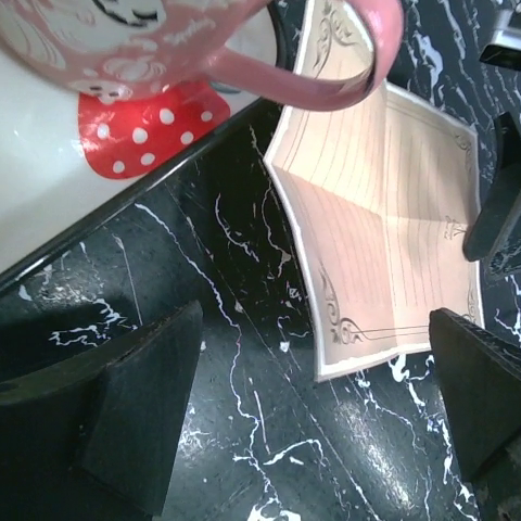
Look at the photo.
Input: I want to know how far the cup at (137, 43) is from the camera. [cm]
Output: Roughly 13.0 centimeters.
